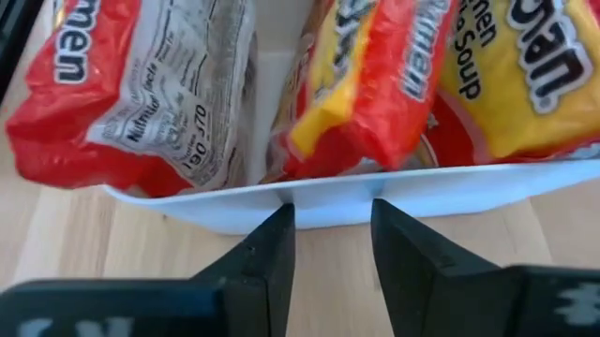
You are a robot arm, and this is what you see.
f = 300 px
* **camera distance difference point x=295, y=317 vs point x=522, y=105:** 5.6 cm
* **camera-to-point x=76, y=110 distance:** 7.5 cm
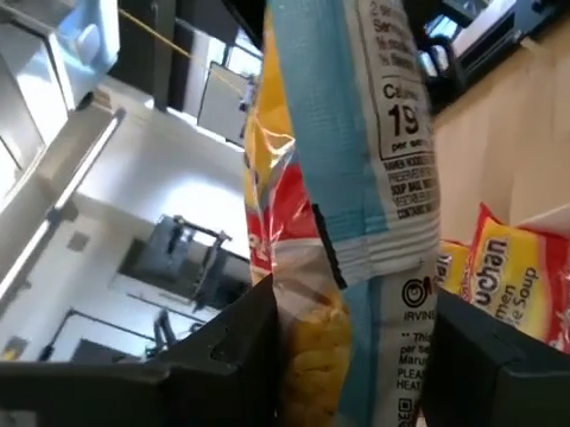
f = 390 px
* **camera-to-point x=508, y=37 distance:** 49.9 cm
